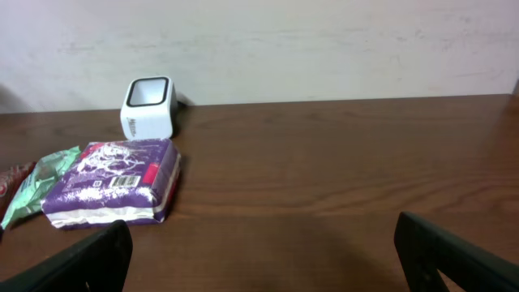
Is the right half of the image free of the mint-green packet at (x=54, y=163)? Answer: yes
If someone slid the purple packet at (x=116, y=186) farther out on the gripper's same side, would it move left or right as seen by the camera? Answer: left
